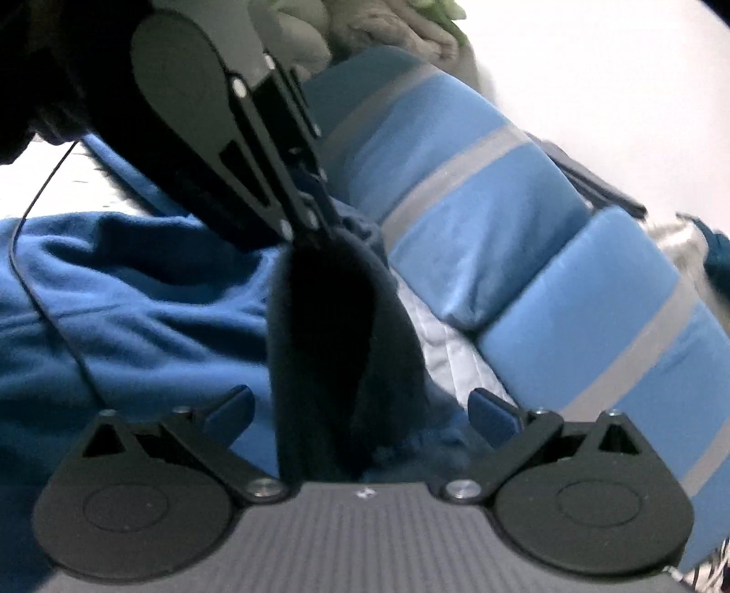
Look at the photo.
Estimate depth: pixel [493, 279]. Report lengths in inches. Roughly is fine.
17in
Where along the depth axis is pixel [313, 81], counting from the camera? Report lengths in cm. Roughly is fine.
56cm
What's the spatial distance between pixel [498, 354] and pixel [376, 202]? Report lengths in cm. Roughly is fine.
30cm
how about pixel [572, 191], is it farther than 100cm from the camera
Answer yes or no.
no
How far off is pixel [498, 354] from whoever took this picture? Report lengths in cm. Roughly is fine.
45cm
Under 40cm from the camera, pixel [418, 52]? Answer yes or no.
no
